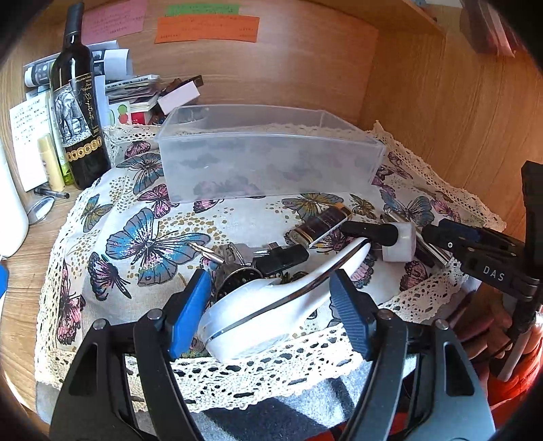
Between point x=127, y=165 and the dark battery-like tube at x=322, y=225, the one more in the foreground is the dark battery-like tube at x=322, y=225.
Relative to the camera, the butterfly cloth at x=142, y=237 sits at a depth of 16.1cm.
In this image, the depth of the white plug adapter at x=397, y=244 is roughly 15.9cm.
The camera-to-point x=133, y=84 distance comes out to 21.1cm.
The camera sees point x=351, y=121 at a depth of 51.1cm.
